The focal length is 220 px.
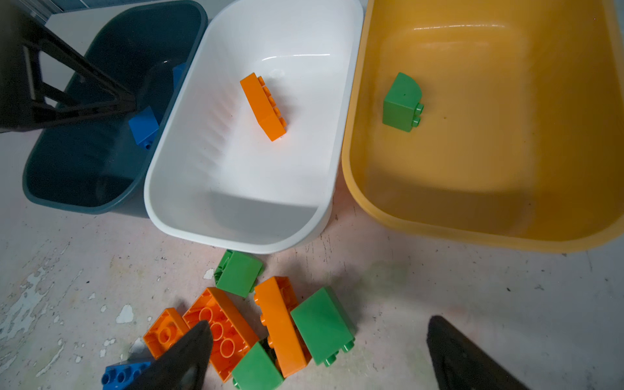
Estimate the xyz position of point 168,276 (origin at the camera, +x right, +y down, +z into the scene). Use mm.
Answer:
(-157, 73, 232)

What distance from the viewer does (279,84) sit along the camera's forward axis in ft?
0.879

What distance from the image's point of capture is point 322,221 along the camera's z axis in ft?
0.502

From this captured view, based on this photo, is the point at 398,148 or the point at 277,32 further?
the point at 277,32

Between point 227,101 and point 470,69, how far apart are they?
0.861 ft

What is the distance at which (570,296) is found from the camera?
0.159 metres

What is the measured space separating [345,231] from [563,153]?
17.2 centimetres

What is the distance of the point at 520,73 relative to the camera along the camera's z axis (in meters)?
0.209

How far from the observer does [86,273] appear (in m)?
0.254

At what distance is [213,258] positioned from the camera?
8.91 inches

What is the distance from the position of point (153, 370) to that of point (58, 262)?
33.4cm

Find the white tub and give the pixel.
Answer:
[235,235]

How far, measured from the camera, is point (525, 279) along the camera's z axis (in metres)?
0.168

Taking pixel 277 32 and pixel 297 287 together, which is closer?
pixel 297 287

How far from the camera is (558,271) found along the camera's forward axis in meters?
0.165

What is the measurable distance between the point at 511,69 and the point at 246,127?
0.279 metres

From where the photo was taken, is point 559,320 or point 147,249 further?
point 147,249

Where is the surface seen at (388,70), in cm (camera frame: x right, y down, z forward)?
(7.9, -13.6, 24.1)
